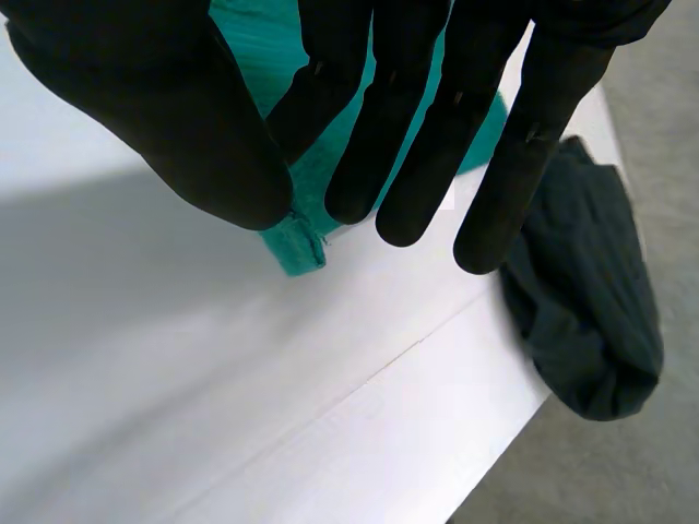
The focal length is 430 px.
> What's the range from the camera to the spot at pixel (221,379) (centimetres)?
Looks like 21.9 cm.
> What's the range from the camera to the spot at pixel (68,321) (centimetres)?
Looks like 18.1 cm.
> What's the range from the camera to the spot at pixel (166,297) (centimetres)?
Looks like 20.6 cm.
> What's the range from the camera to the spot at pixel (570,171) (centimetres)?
Looks like 33.7 cm.
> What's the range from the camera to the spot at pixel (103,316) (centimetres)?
Looks like 18.9 cm.
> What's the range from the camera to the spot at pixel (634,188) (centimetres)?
Looks like 62.7 cm.
